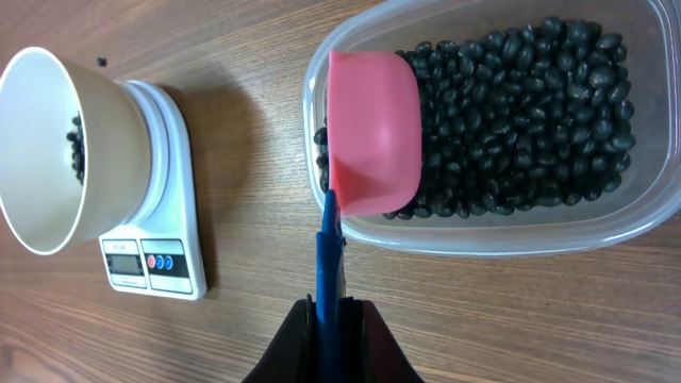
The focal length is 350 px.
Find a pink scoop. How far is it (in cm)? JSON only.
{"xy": [372, 92], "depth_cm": 13.1}
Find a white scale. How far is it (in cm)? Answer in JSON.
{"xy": [150, 246], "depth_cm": 34.3}
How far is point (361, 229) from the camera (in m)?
0.178
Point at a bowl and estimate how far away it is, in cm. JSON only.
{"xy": [60, 213], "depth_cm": 33.2}
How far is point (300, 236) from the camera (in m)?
0.281
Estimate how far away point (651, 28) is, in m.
0.128
